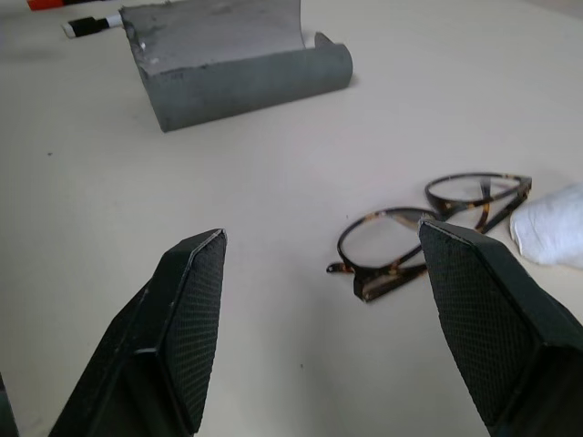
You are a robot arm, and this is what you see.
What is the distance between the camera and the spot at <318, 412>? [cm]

13.0 cm

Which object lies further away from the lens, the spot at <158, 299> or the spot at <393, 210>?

The spot at <393, 210>

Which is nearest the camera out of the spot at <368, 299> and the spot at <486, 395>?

The spot at <486, 395>

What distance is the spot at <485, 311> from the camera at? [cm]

6.8 cm

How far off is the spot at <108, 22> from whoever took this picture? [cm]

38.1 cm

